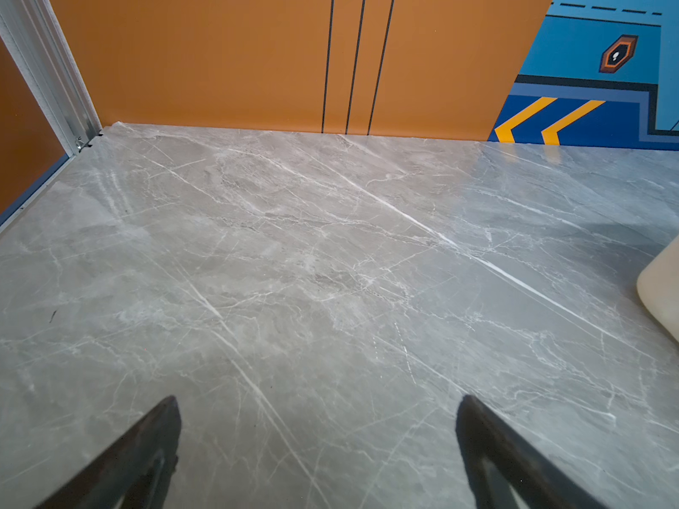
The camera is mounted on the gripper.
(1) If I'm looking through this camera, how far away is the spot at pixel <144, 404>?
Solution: 15.6 centimeters.
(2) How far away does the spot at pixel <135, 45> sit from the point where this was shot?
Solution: 34.2 centimeters.
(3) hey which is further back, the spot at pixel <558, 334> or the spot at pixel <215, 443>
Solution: The spot at pixel <558, 334>.
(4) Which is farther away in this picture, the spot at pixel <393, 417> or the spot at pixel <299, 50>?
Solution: The spot at pixel <299, 50>.
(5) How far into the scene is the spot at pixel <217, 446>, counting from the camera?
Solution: 14.8 centimeters.
